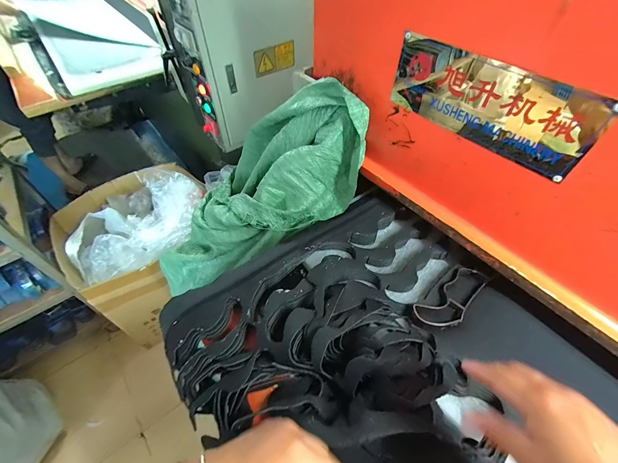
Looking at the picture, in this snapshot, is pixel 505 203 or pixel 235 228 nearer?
pixel 505 203

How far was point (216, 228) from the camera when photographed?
694mm

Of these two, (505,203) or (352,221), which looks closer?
(505,203)

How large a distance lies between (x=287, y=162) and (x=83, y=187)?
1919mm

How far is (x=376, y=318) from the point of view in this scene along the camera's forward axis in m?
0.437

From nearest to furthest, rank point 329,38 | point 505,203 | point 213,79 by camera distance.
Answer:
point 505,203 < point 329,38 < point 213,79

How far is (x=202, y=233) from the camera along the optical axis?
0.785 meters

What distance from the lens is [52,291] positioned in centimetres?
110.5

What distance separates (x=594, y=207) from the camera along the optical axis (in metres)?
0.343

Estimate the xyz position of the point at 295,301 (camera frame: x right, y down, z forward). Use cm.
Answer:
(-2.2, 11.8, 48.5)

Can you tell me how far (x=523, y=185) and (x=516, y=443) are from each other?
1.039 ft

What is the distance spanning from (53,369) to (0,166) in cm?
88.4

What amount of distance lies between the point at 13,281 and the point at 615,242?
1573 millimetres

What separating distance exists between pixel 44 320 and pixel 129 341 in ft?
1.179

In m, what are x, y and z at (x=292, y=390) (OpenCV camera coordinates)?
(-0.025, 0.237, 0.428)

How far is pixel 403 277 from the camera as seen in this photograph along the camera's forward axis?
0.516 metres

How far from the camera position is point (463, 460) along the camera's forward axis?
1.068ft

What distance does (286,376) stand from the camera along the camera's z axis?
0.434m

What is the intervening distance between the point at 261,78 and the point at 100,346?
1.434 metres

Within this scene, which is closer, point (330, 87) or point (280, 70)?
point (330, 87)

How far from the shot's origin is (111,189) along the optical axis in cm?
134.2

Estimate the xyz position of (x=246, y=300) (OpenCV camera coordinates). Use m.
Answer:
(-0.107, 0.119, 0.496)

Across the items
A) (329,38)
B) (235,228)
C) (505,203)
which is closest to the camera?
(505,203)
